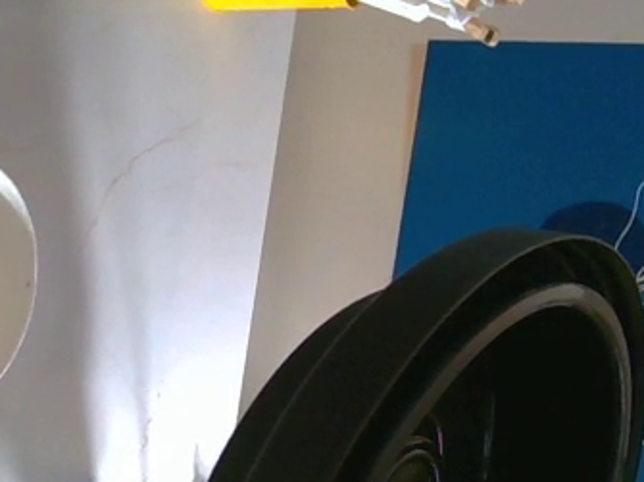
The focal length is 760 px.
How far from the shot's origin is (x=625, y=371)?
0.150 metres

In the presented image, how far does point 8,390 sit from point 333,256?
0.454 meters

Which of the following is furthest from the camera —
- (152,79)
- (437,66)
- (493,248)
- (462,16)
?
(437,66)

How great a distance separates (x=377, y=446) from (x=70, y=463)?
467mm

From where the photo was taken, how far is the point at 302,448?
0.242ft

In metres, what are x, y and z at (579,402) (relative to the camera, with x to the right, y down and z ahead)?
(0.050, 0.032, 0.155)

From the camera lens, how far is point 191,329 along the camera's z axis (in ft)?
2.109

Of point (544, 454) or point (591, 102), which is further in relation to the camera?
point (591, 102)

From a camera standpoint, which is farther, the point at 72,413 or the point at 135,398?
the point at 135,398

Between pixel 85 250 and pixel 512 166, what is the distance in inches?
18.27

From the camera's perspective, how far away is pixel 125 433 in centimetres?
55.5

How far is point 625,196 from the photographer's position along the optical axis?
0.758 m

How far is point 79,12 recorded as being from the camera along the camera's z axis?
1.483 ft

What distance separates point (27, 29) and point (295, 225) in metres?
0.459

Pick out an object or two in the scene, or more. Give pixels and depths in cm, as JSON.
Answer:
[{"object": "round black lid", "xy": [450, 442], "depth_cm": 15.8}]

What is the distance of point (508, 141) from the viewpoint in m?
0.791

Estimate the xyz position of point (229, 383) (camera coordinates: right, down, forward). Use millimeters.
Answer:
(-93, 142, 742)

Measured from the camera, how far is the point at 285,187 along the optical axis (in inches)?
33.26
